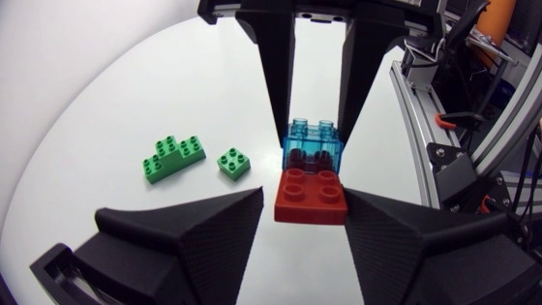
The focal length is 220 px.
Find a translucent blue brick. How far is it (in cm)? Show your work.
Pixel: (313, 144)
Endpoints: (283, 143), (342, 148)
Span in the image = √((342 − 283)² + (148 − 143)²) = 59 px
Physical span ≈ 3.2 cm
Distance = focal length × physical span ÷ span in the image = 220 × 3.2 ÷ 59 = 11.9 cm
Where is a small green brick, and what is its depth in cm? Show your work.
Pixel: (233, 162)
Endpoints: (224, 154), (243, 172)
Span in the image = √((243 − 224)² + (172 − 154)²) = 26 px
Physical span ≈ 3.4 cm
Distance = focal length × physical span ÷ span in the image = 220 × 3.4 ÷ 26 = 28.8 cm
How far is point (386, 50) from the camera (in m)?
0.107
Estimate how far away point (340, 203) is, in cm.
9.3
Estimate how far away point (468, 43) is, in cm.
133.8
